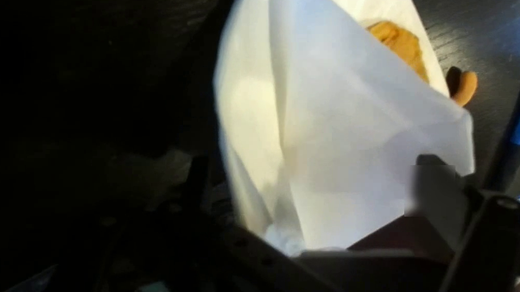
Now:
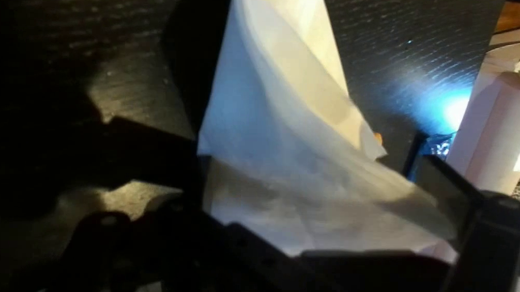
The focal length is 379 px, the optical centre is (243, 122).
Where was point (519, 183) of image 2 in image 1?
out of view
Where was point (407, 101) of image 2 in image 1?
[510, 39]
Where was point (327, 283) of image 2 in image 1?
on the gripper
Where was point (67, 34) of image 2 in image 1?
[186, 14]
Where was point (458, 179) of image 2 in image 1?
on the gripper
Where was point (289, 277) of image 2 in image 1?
on the gripper
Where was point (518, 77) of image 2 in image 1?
out of view
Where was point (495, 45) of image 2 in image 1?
out of view
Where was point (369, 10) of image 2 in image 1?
out of view
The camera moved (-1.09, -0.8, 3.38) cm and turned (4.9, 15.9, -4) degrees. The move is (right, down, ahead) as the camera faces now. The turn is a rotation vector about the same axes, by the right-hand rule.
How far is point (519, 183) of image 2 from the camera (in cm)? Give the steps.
In image 1: out of view, so can't triangulate
Depth ≈ 174.6 cm
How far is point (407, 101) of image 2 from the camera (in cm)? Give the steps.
In image 1: (510, 39)
Lens distortion: small
Corrected for the turn = (510, 39) rotated by (-4.9, -15.9, 4) degrees = (377, 94)
Disparity in x = 377 − 407 = -30 px
Pixels from centre = 377 − 243 = 134 px
Depth = (focal length × move right − pixels from centre × move ahead) ÷ disparity = (379 × (-1.09) − 134 × 3.38) ÷ (-30) = (-413.11 − 452.92) ÷ (-30) = -866.03 ÷ (-30) = 28.9 cm
